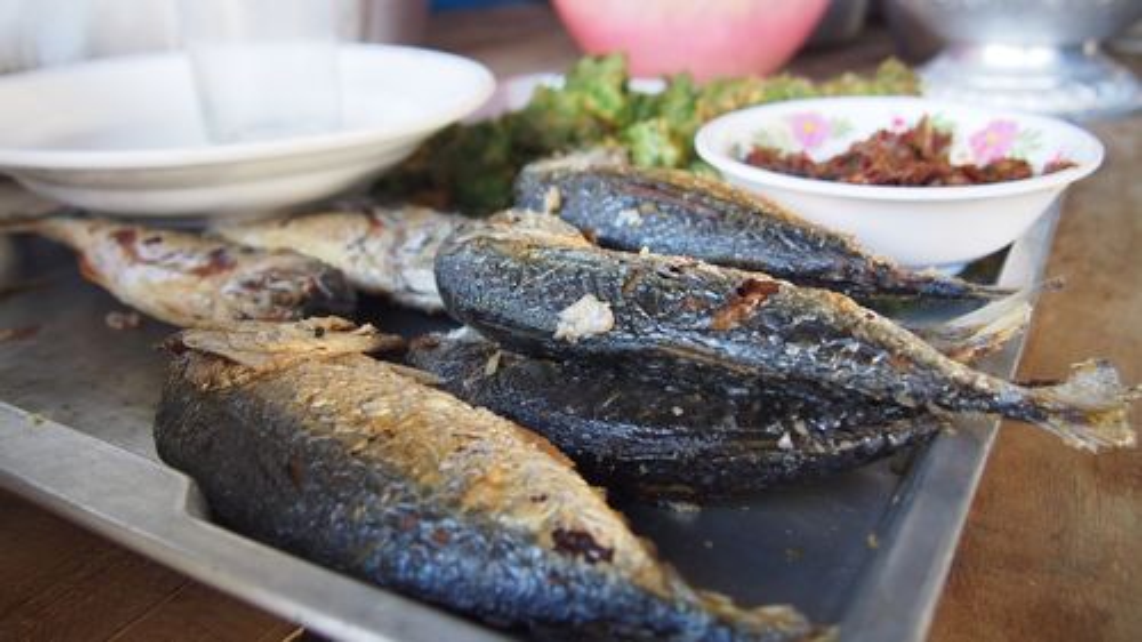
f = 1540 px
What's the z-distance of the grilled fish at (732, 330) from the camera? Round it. About 0.36 meters.
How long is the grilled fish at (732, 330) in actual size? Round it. I make the grilled fish at (732, 330) about 0.16 meters.
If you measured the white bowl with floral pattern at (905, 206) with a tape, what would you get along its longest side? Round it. It's about 0.11 meters long.
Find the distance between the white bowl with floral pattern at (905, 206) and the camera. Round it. It's roughly 0.43 meters from the lens.
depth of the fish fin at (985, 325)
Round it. Roughly 0.38 meters.
